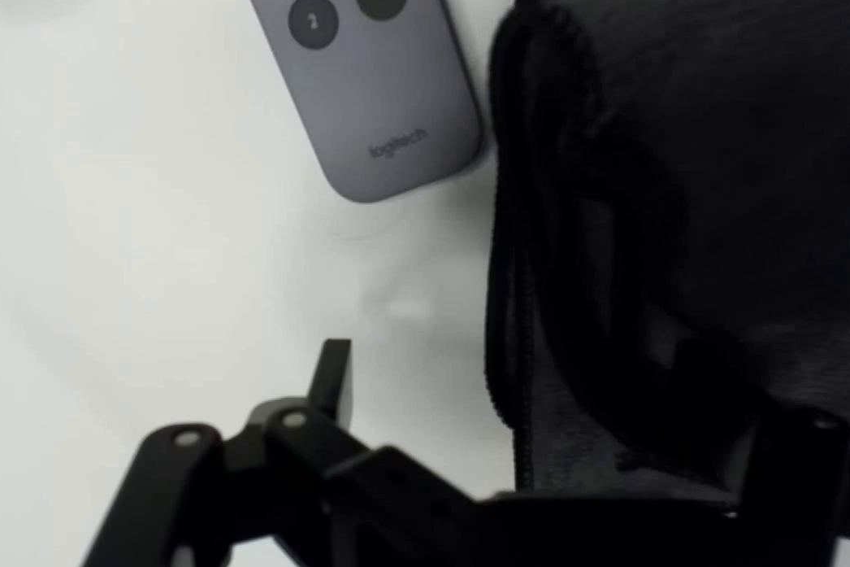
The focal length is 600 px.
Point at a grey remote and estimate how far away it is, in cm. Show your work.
Location: (392, 103)
Edge pixels: (296, 106), (462, 50)
Apparent size = sqrt((462 - 296)^2 + (106 - 50)^2) = 175 px
Real size ≈ 4.8 cm
Distance from the camera = focal length * real size / apparent size = 600 * 4.8 / 175 = 16.5 cm
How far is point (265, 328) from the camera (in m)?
0.201
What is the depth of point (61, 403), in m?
0.223
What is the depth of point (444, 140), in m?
0.167
